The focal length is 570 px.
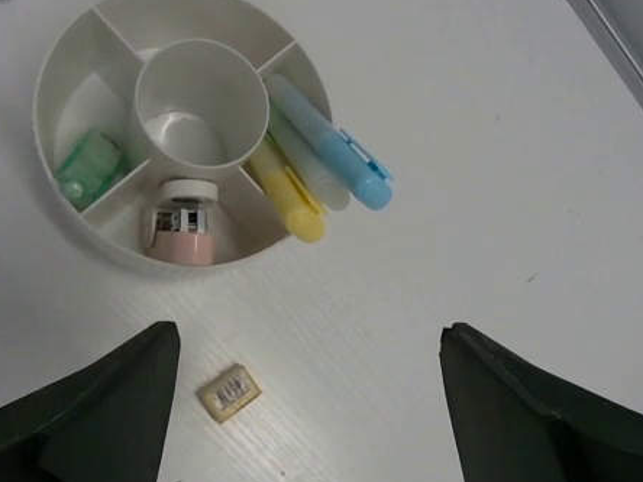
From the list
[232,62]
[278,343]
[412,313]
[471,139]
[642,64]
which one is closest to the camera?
[232,62]

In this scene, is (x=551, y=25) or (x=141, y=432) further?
(x=551, y=25)

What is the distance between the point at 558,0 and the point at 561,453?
0.530 meters

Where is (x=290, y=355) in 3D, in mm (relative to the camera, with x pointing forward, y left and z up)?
(378, 21, -76)

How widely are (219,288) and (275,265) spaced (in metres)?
0.041

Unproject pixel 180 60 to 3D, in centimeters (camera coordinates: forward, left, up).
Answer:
(26.7, 6.6, 8.4)

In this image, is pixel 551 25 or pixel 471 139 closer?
pixel 471 139

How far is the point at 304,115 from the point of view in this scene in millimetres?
300

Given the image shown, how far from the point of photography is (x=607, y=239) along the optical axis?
0.492 meters

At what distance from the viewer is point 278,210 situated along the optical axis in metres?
0.275

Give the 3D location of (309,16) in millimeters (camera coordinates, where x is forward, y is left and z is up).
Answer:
(421, 9, 165)

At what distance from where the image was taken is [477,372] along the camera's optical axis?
0.389ft

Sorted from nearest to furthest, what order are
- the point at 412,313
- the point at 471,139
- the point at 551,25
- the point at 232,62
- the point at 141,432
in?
the point at 141,432 < the point at 232,62 < the point at 412,313 < the point at 471,139 < the point at 551,25

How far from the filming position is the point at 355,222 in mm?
409

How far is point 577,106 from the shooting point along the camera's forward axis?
0.502 m

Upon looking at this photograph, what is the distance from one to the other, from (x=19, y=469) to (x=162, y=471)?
11.70 inches

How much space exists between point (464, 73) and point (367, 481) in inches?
12.66

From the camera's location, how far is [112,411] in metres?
0.100

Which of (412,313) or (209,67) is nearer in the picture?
(209,67)

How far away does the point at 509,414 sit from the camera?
0.326 ft

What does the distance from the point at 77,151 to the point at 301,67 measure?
12.5 cm

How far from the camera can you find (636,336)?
488 millimetres

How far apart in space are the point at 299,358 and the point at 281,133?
15.5 cm
